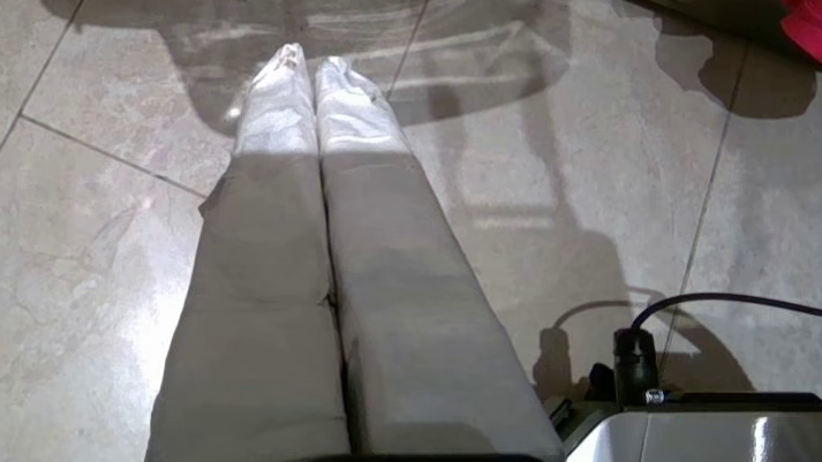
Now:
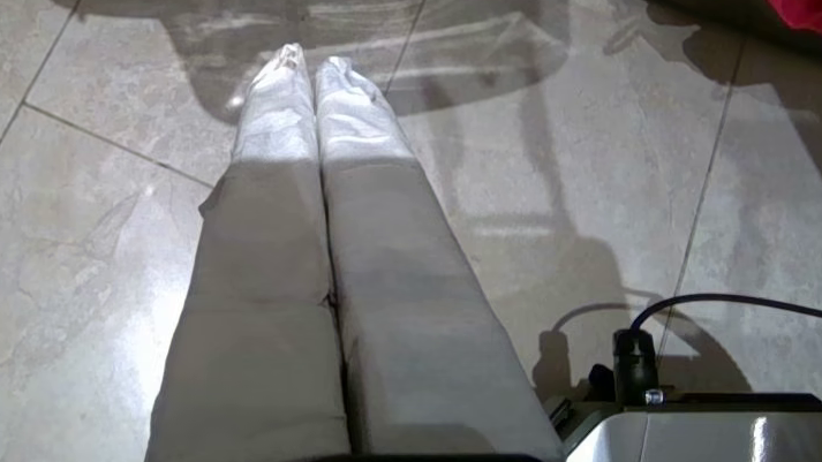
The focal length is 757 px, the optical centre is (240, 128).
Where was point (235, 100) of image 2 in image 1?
[233, 111]
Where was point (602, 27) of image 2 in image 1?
[603, 36]
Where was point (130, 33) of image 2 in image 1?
[128, 44]
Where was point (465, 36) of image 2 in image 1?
[465, 45]
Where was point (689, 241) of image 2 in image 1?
[691, 252]
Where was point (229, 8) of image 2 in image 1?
[227, 18]
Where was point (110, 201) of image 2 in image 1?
[107, 214]
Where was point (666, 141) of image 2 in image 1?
[668, 151]
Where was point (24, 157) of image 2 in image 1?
[22, 170]
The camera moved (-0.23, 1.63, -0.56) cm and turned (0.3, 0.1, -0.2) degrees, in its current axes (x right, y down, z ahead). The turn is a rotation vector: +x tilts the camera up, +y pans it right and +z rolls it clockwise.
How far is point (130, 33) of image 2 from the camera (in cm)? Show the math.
Match in image 1: (128, 44)
Lens distortion: small
With the camera's turn undone = (128, 44) rotated by (-0.3, -0.1, 0.2) degrees = (127, 48)
Disparity in y = 48 − 33 = 15 px
Pixels from centre = 48 − 128 = -80 px
Depth = (focal length × move down − pixels from centre × move ahead) ÷ disparity = (757 × 1.63 − (-80) × (-0.56)) ÷ 15 = (1233.91 − 44.8) ÷ 15 = 1189.11 ÷ 15 = 79.3 cm
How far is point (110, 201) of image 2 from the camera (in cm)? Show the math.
Match in image 1: (107, 214)
Lens distortion: small
With the camera's turn undone = (107, 214) rotated by (-0.3, -0.1, 0.2) degrees = (105, 218)
Disparity in y = 218 − 201 = 17 px
Pixels from centre = 218 − 128 = 90 px
Depth = (focal length × move down − pixels from centre × move ahead) ÷ disparity = (757 × 1.63 − 90 × (-0.56)) ÷ 17 = (1233.91 − (-50.4)) ÷ 17 = 1284.31 ÷ 17 = 75.5 cm
